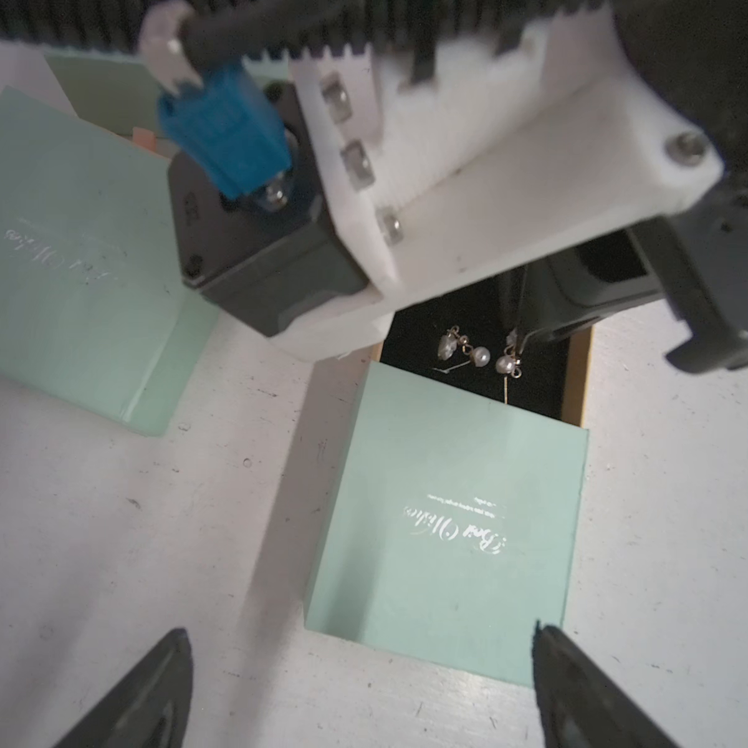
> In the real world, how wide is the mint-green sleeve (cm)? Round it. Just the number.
9
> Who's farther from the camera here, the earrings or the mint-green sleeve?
earrings
